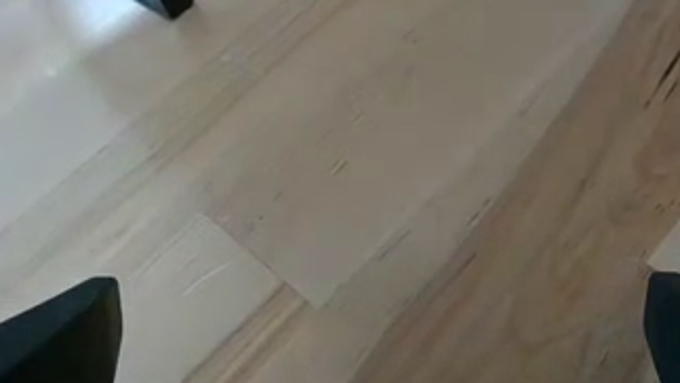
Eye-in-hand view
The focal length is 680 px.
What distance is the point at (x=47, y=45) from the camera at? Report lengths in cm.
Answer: 23.5 cm
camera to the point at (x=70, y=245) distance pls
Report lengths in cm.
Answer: 17.7 cm
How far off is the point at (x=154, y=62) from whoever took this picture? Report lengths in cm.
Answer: 21.3 cm
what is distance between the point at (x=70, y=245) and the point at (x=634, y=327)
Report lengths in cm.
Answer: 13.5 cm
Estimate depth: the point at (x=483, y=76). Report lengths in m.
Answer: 0.174 m
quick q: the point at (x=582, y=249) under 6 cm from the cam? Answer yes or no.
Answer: no
